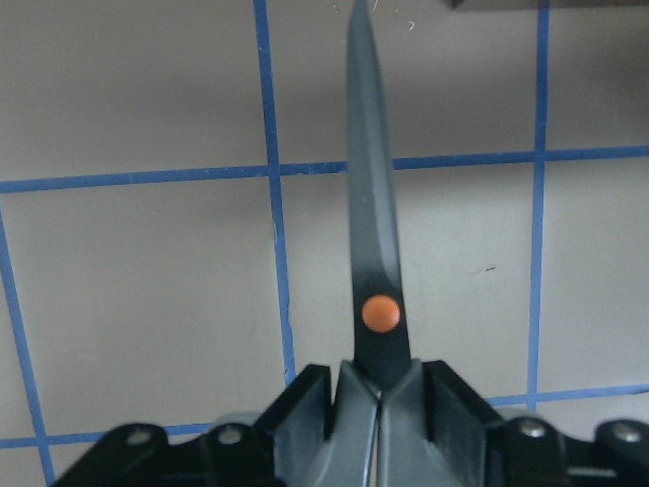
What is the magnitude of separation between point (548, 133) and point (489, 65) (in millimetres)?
82

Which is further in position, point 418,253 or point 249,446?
point 418,253

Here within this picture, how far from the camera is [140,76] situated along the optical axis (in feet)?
1.371

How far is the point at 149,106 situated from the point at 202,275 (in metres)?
0.152

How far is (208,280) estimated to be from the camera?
451 mm

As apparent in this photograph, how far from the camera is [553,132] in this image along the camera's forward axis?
44.3 centimetres

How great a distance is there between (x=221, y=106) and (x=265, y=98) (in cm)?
3.8

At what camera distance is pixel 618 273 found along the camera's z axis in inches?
18.48

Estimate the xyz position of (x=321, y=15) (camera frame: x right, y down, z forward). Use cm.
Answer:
(-0.3, -19.1, 41.7)

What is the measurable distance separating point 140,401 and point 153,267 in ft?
0.425

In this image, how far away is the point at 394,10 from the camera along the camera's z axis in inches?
16.48

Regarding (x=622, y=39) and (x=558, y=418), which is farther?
(x=558, y=418)

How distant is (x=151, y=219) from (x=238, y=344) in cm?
13.7

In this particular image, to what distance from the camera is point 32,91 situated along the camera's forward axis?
0.416 metres

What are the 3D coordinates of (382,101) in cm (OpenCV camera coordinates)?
(1.6, -4.0, 14.0)

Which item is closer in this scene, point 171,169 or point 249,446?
point 249,446

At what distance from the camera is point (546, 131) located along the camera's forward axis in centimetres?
44.2

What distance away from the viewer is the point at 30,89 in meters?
0.416

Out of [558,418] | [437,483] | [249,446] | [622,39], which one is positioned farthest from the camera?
[558,418]

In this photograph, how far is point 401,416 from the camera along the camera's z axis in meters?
0.132

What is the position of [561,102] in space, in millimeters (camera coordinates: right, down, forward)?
(211, -126, 439)

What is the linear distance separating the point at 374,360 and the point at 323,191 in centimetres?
31.6

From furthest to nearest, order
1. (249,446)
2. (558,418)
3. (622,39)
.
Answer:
(558,418) → (622,39) → (249,446)
